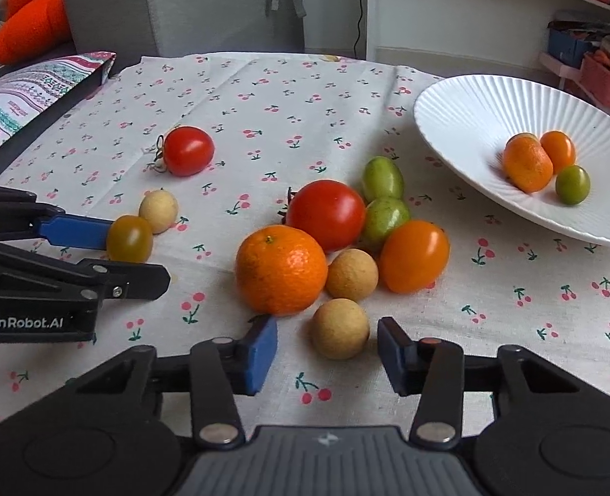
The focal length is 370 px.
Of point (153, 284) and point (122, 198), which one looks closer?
point (153, 284)

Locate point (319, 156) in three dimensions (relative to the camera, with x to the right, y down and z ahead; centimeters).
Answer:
(1.0, -6.6, 26.0)

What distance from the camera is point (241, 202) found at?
0.766 feet

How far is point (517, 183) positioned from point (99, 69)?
21.24 inches

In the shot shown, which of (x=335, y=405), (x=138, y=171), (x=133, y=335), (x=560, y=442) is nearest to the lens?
(x=560, y=442)

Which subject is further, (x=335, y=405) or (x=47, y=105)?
(x=47, y=105)

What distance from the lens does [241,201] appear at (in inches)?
9.23

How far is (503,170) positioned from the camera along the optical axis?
22.9 centimetres

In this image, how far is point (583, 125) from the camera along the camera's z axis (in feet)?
0.788

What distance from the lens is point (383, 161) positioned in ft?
0.728

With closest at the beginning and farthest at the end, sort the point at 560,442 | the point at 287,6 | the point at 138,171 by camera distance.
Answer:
1. the point at 560,442
2. the point at 138,171
3. the point at 287,6

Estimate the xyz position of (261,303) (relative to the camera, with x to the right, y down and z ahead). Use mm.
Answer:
(-19, 24, 159)

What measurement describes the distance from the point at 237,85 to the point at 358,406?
337 mm

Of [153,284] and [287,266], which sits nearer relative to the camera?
[287,266]

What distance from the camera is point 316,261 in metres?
0.159

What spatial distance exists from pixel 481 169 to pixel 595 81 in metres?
1.009

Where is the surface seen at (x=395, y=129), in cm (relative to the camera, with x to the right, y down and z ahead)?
(7.4, -9.9, 28.9)

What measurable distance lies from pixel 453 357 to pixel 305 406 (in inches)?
3.14

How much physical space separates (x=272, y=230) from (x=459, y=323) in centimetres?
9.9

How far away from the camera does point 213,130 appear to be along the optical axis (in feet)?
0.996

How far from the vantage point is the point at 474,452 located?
0.157 ft

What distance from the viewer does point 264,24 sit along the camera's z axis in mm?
765

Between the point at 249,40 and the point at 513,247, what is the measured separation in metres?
0.739
